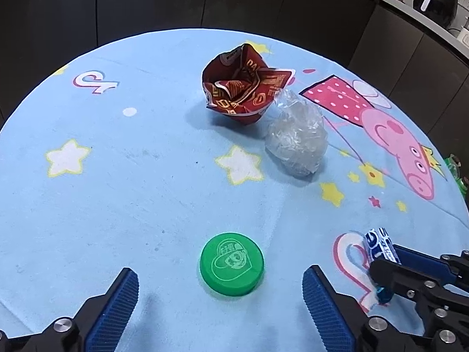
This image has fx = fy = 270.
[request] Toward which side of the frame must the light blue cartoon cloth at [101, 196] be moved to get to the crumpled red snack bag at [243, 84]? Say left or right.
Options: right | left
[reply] right
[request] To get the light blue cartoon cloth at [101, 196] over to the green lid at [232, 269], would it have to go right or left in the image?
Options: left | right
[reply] right
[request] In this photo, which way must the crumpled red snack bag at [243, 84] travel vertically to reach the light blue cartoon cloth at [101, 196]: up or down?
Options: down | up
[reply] down
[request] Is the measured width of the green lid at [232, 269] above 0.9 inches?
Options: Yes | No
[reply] Yes
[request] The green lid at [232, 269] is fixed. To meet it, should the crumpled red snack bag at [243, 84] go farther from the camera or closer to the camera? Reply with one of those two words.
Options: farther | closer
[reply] closer
